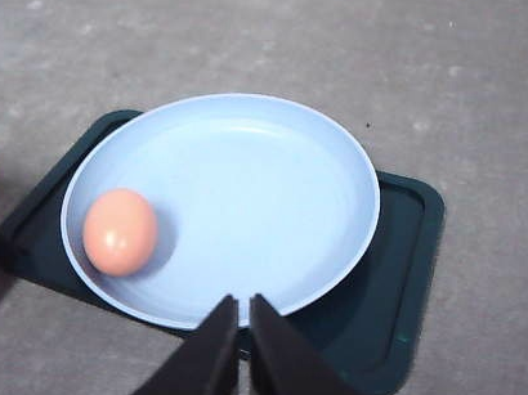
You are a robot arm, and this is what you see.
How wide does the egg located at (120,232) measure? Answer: approx. 0.044 m
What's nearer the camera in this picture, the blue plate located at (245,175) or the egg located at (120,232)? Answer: the egg
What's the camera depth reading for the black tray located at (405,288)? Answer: approx. 0.342 m
